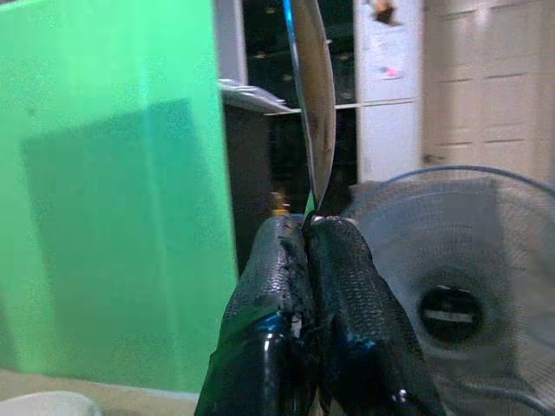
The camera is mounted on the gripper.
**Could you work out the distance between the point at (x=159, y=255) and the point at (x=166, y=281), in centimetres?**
About 3.2 cm.

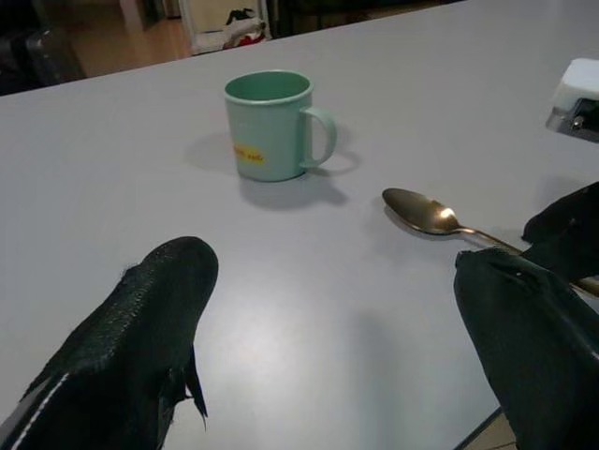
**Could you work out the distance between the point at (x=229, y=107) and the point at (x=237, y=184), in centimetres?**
About 7.1 cm.

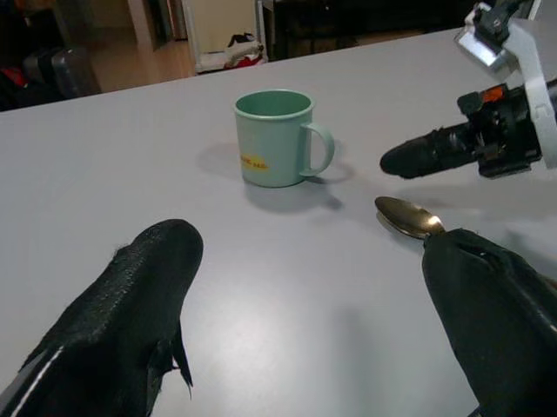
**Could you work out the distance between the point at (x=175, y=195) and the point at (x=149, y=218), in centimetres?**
About 4.1 cm.

